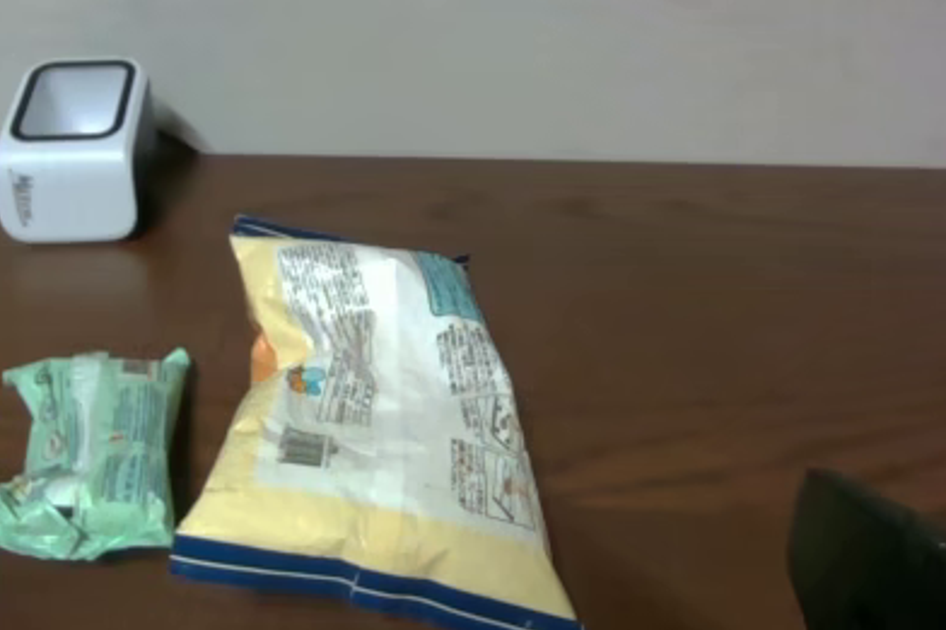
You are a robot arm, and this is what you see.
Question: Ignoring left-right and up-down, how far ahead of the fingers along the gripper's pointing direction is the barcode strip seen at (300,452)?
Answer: 14.1 centimeters.

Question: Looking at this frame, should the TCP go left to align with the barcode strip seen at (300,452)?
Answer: Yes.

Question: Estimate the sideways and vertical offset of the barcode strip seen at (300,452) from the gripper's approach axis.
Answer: 2.5 centimeters left / 9.2 centimeters down.

